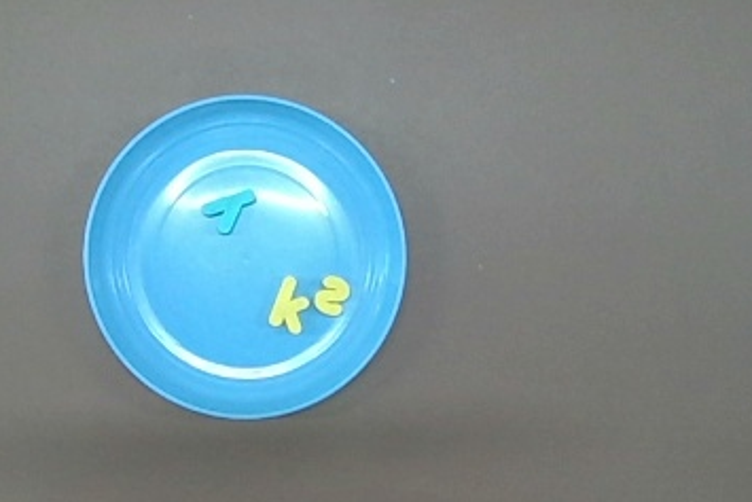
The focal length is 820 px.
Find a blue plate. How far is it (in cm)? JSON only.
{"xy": [246, 251], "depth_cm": 52.1}
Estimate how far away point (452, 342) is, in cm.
53.4
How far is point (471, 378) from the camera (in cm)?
53.6
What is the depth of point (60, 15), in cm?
51.1
